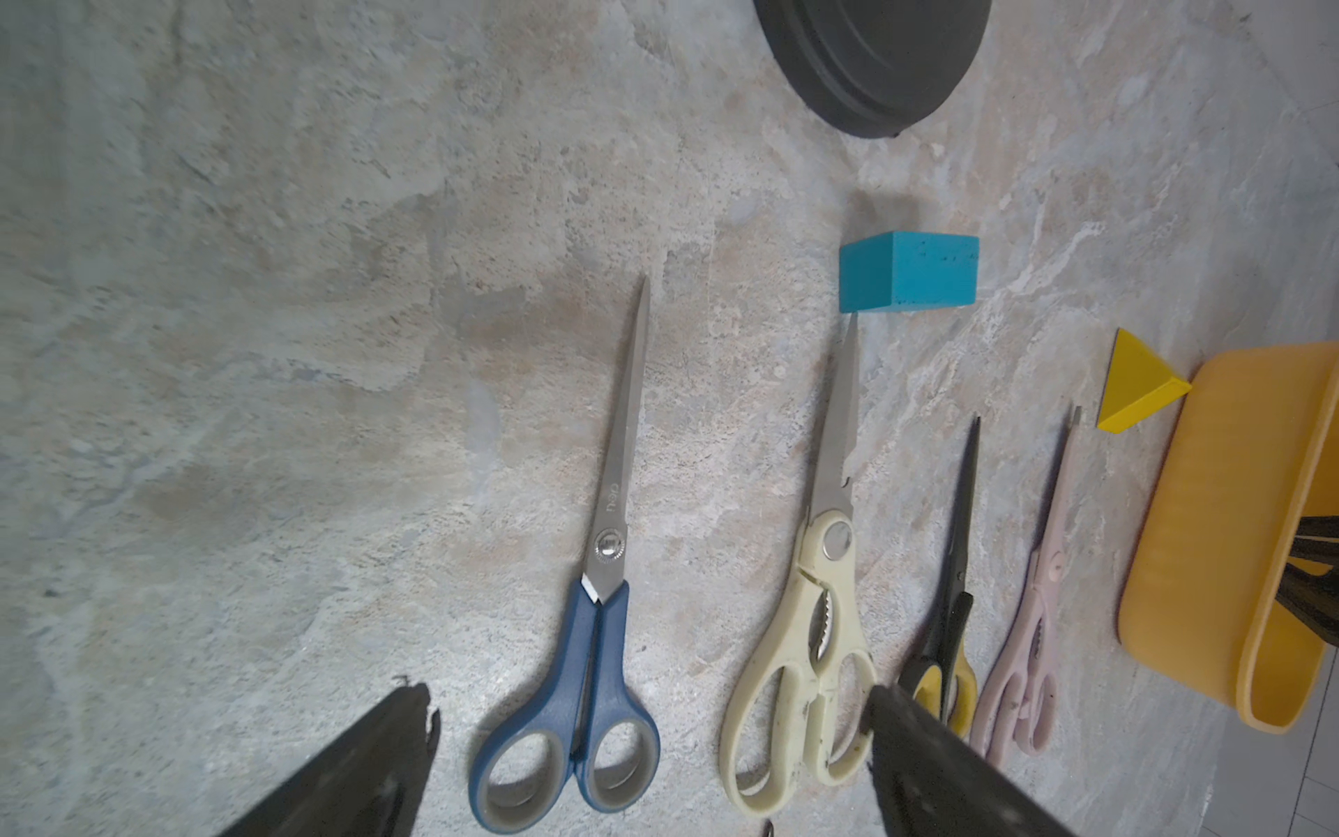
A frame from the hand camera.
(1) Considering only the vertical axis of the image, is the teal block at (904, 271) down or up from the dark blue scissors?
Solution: up
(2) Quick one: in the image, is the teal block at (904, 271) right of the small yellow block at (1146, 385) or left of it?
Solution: left
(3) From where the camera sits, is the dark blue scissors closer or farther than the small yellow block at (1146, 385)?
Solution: closer
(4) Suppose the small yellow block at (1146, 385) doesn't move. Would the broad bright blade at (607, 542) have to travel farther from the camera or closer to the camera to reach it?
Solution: farther
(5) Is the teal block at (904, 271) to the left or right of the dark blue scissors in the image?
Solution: right
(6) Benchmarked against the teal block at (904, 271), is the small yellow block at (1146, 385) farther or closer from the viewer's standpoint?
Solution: farther
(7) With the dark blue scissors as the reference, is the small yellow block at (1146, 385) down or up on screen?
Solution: up
